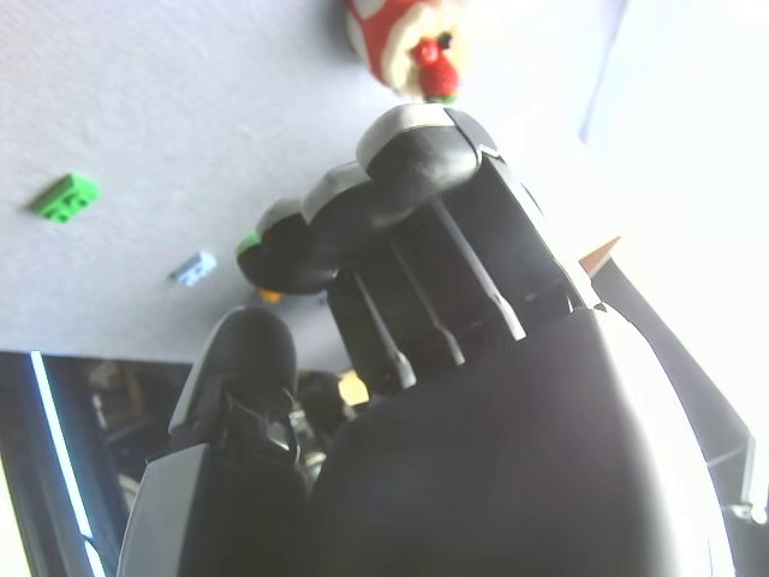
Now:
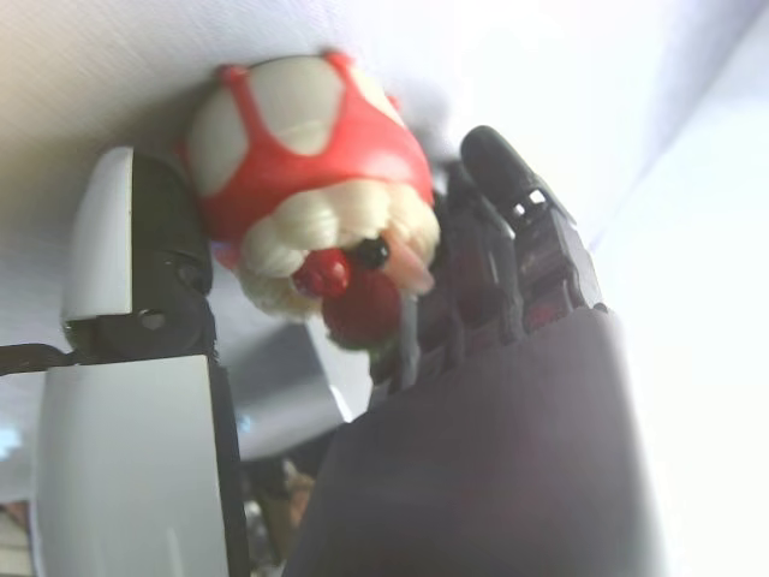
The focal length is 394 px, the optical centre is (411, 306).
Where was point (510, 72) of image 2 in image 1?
out of view
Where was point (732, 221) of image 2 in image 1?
[668, 65]
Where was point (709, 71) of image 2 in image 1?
out of view
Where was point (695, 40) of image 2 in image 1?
out of view
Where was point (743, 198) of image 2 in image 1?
[670, 45]
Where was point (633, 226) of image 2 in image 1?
[611, 97]
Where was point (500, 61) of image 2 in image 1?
out of view
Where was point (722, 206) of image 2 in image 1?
[660, 56]
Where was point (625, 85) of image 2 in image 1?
out of view
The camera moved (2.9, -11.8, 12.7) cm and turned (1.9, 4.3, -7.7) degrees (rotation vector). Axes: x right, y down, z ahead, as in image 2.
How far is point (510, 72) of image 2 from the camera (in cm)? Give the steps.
In image 1: out of view, so can't triangulate
Depth by eye: about 14.1 cm
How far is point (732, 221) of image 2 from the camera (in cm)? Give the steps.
In image 1: (668, 65)
Lens distortion: small
With the camera's turn undone = (668, 65) rotated by (-1.9, -4.3, 7.7) degrees = (650, 125)
Shift in y = 125 - 221 = -96 px
Pixels from centre = 125 - 306 = -181 px
Depth = (focal length * move down - pixels from centre * move ahead) / shift = (394 * (-11.8) - (-181) * 12.7) / (-96) = (-4649.2 - (-2298.7)) / (-96) = -2350.5 / (-96) = 24.5 cm
